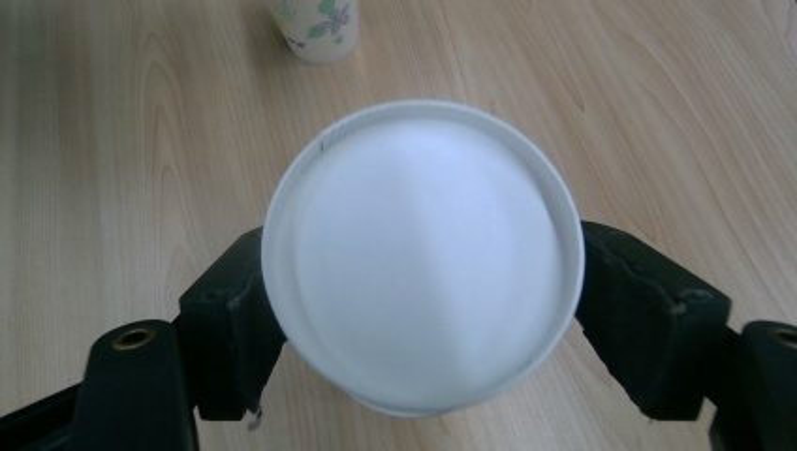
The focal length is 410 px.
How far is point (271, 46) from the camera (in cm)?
30.2
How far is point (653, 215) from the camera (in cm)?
25.5
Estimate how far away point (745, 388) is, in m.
0.060
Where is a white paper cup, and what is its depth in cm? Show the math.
Location: (320, 23)
Edge pixels: (281, 31), (358, 31)
Size in the image = 358 − 281 = 77 px
Actual size ≈ 5.1 cm
Distance = focal length × actual size / size in the image = 410 × 5.1 / 77 = 27.2 cm
